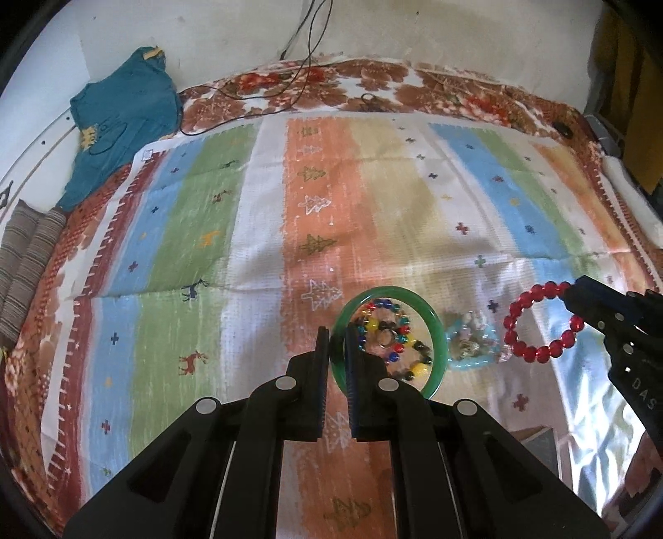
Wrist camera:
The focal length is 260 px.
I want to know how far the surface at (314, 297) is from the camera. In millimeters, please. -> About 260 millimeters from the camera.
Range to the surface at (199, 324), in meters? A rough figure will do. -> The depth is 0.24 meters.
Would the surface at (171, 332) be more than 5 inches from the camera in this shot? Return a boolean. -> true
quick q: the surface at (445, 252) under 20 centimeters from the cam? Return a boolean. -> false
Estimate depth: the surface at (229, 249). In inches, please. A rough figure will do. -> Looks like 11 inches.
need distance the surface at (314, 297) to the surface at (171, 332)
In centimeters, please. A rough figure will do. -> approx 16 centimeters
